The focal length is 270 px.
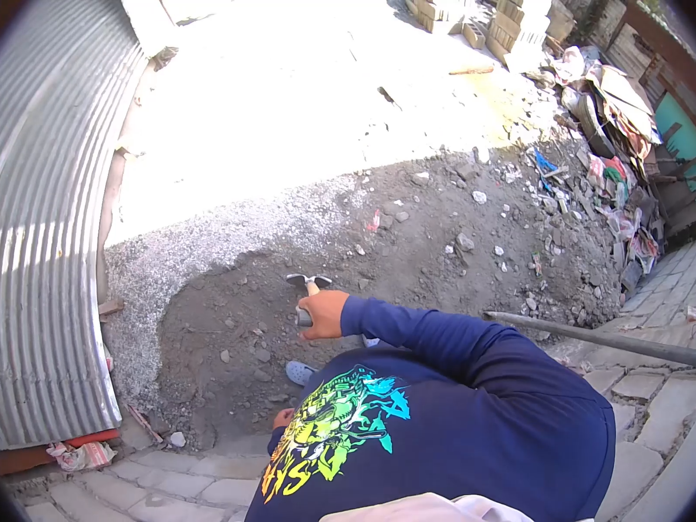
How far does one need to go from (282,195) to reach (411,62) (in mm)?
1733

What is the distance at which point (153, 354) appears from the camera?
1038 millimetres

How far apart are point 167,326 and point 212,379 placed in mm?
381

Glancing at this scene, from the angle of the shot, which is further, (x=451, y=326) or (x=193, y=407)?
(x=193, y=407)

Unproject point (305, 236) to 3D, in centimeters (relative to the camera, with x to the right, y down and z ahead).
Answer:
(-22.6, -12.9, 140.5)

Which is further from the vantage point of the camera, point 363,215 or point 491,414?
point 363,215

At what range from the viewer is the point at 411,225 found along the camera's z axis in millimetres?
1521

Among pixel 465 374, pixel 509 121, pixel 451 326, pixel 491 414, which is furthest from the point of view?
pixel 509 121

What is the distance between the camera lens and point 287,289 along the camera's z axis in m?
1.449

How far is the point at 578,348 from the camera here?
935mm

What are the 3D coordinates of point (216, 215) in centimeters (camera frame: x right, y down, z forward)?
(-74.9, -26.4, 138.3)

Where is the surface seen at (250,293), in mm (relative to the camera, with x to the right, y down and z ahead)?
(-537, 178, 1402)

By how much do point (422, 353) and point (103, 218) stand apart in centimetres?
195.1

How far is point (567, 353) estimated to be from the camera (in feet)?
3.136

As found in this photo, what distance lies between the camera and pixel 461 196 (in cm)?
157.4

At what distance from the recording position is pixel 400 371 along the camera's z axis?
405mm

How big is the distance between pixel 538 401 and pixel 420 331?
247 mm

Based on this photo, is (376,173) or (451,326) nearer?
(451,326)

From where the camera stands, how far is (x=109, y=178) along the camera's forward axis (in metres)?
1.317

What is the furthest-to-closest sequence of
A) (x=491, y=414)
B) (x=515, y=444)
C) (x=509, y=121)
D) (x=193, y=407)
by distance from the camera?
(x=509, y=121) → (x=193, y=407) → (x=491, y=414) → (x=515, y=444)

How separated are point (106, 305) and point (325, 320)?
4.895 ft

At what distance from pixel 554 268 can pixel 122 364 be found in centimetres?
258.6

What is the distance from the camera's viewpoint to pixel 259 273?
1381 millimetres
